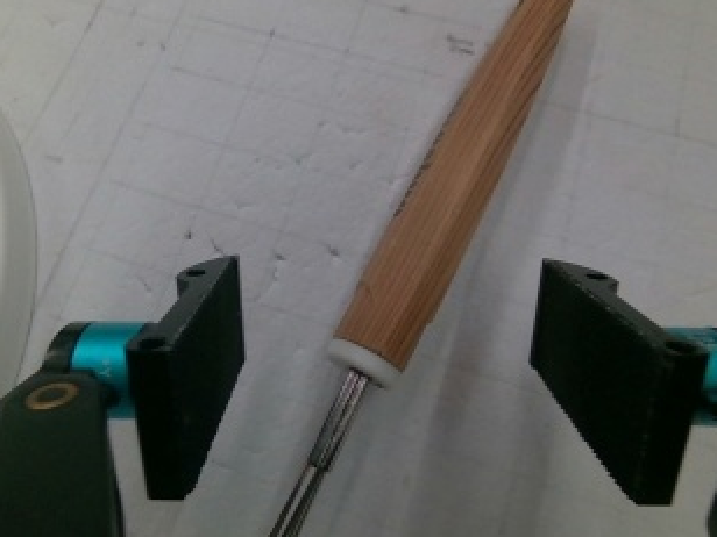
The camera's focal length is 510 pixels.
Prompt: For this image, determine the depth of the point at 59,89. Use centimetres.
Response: It's about 14.5cm away.

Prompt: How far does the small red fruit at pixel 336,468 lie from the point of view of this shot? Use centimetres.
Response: The camera can't see the small red fruit from here.

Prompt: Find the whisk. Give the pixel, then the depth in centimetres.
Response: 452,173, 11.5cm

